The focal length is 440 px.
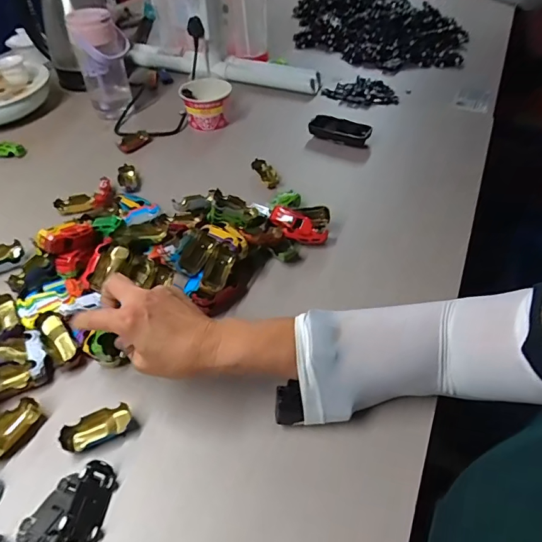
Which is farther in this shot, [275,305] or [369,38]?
[369,38]

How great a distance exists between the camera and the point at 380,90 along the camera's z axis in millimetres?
813

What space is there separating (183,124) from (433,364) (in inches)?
25.57

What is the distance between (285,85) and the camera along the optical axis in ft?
2.827

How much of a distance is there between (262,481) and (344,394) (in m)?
0.107

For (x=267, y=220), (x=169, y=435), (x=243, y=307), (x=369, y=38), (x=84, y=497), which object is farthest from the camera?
(x=369, y=38)

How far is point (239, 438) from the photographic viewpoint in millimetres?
415

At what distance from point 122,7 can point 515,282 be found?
1320 millimetres

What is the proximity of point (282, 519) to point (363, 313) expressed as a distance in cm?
19.5

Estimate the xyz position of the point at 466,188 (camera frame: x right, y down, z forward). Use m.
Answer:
(0.299, -0.126, 0.665)

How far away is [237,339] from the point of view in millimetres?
390

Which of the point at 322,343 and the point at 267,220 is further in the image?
the point at 267,220

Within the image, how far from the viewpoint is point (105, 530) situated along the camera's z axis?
0.364m

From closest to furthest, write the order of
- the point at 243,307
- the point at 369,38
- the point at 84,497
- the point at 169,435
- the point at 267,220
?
the point at 84,497 → the point at 169,435 → the point at 243,307 → the point at 267,220 → the point at 369,38

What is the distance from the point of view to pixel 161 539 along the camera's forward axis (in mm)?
366

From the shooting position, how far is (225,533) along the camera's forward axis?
0.372 m

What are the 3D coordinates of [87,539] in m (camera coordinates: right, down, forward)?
(-0.148, 0.216, 0.351)

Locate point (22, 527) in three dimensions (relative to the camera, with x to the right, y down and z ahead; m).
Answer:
(-0.200, 0.206, 0.351)

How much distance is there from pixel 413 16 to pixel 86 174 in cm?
65.9

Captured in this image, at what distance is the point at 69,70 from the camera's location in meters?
0.949

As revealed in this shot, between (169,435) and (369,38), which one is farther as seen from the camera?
(369,38)

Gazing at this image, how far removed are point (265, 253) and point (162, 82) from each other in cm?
61.2

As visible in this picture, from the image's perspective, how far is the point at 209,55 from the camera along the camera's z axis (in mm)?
915
